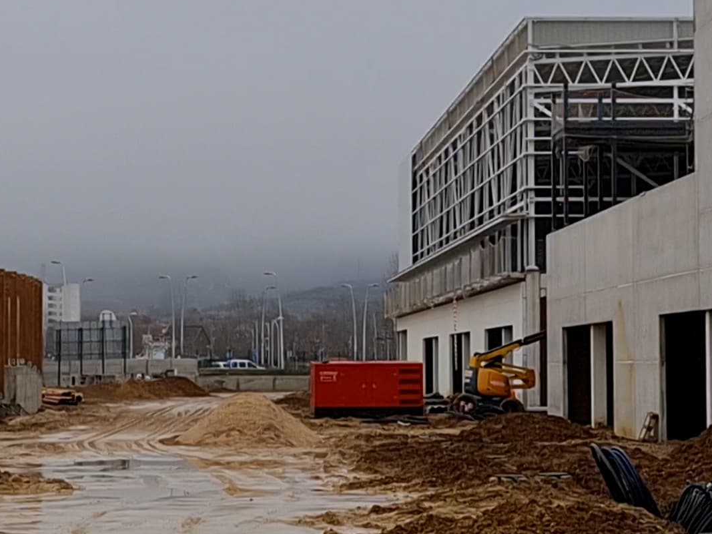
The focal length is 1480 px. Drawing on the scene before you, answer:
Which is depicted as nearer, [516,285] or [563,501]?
[563,501]

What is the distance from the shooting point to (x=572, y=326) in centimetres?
3828

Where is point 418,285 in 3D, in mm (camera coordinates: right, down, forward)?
(2991, 875, 71238)

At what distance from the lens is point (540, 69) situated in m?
49.2

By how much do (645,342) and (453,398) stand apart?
17847 millimetres

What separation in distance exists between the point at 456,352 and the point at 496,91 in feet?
41.9

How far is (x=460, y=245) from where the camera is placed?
2310 inches

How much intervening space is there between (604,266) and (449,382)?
29.8 metres

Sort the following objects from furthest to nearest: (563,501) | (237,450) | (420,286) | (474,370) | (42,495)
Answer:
(420,286), (474,370), (237,450), (42,495), (563,501)

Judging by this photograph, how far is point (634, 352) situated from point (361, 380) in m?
15.1

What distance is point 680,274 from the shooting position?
93.7ft

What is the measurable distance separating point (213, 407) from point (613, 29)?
20.7m

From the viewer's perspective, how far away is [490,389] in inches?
1703

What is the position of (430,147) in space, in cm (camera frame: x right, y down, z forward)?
(357, -576, 7169)

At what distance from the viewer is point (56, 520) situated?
18.2 m

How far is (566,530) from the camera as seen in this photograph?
14.6 metres

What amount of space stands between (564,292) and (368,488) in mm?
16949

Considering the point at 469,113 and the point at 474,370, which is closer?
the point at 474,370

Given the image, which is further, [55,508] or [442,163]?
[442,163]

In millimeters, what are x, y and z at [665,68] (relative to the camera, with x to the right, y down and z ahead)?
(9952, -6404, 48274)

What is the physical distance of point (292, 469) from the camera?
90.5 ft

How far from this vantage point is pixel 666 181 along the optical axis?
4808 cm

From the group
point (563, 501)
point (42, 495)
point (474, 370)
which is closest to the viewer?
point (563, 501)
